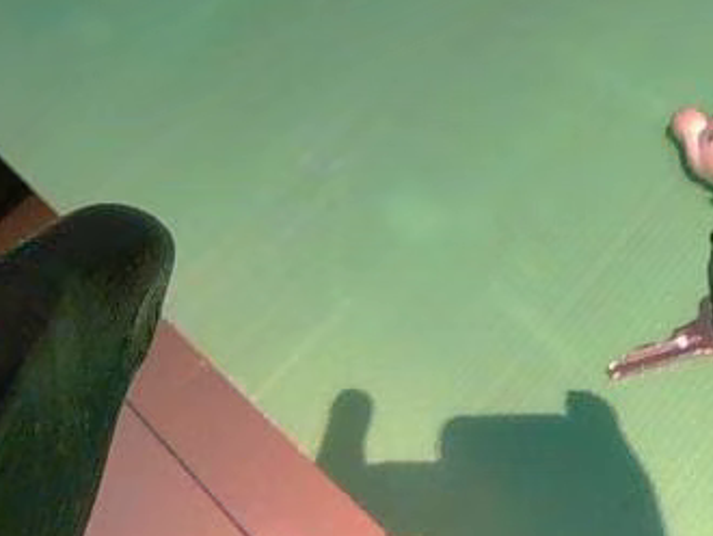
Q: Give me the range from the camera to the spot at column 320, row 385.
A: 0.302 metres
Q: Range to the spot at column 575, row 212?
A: 0.310 metres
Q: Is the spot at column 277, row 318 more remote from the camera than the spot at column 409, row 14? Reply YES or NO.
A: NO
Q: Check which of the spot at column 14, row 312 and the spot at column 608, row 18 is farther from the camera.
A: the spot at column 608, row 18
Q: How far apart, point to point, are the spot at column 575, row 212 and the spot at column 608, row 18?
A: 0.093 metres
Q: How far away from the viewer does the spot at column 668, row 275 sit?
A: 0.291 metres
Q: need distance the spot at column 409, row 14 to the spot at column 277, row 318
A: 0.151 metres
